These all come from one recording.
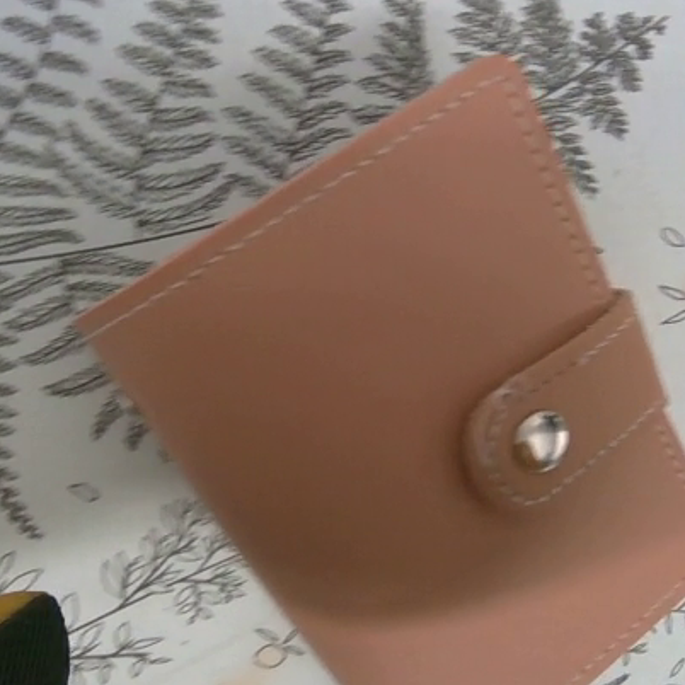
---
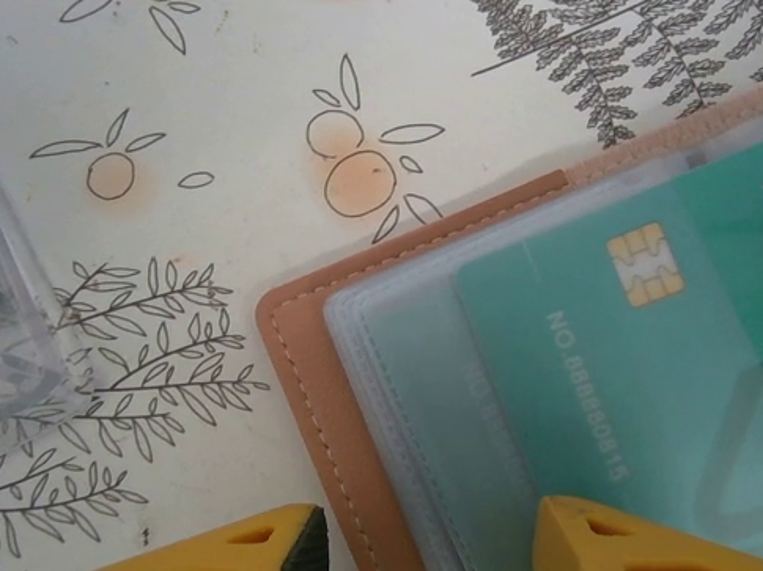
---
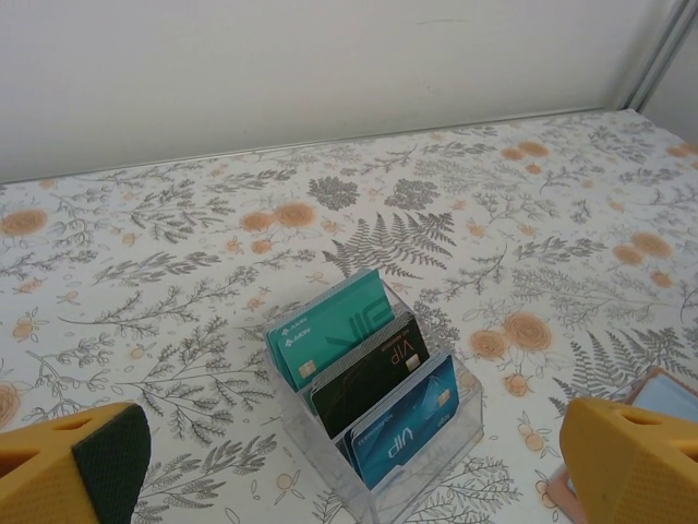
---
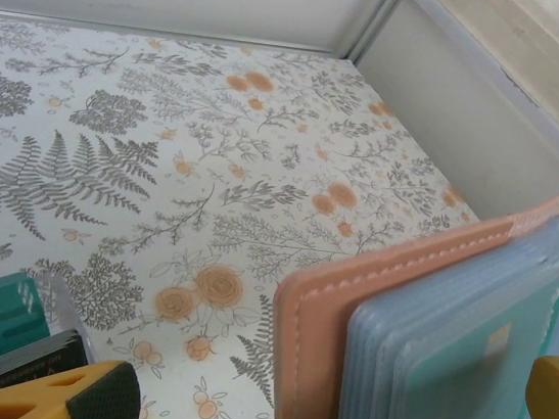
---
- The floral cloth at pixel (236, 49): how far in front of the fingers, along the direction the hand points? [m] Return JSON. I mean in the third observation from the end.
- {"value_m": 0.048}
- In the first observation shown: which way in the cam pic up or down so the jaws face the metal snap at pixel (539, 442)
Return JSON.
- {"value": "up"}
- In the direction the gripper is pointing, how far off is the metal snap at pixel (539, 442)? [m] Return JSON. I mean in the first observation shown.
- {"value_m": 0.020}
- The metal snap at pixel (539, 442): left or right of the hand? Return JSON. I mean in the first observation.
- {"value": "right"}
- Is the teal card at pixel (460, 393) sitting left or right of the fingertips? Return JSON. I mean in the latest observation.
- {"value": "right"}
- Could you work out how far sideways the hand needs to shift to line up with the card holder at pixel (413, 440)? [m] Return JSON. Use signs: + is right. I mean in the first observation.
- {"right_m": 0.004}
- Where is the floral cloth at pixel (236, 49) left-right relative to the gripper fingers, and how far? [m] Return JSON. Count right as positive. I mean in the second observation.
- {"right_m": -0.035}
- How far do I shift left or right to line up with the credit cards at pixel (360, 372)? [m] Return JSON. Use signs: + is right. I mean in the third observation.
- {"right_m": 0.006}
